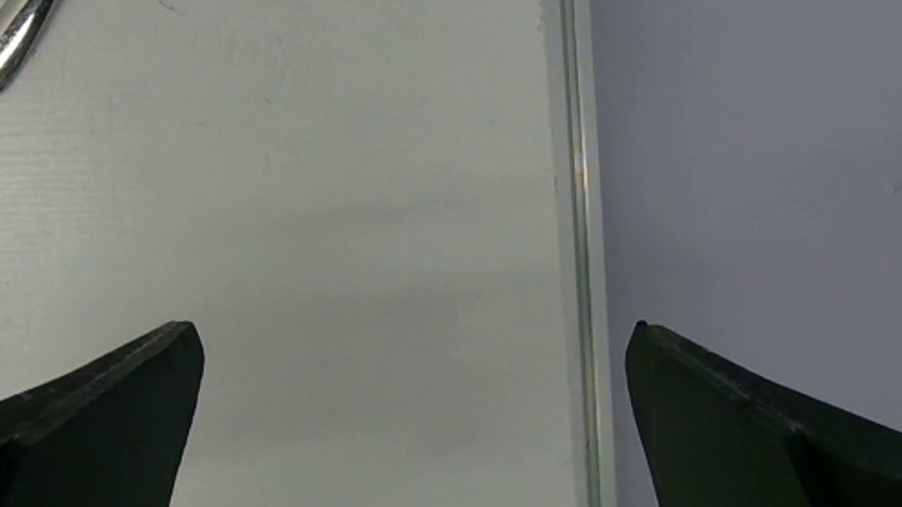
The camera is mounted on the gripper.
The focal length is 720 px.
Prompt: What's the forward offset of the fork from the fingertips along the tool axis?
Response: 6.1 inches ahead.

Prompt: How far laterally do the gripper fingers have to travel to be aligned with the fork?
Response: Roughly 5.8 inches to the left.

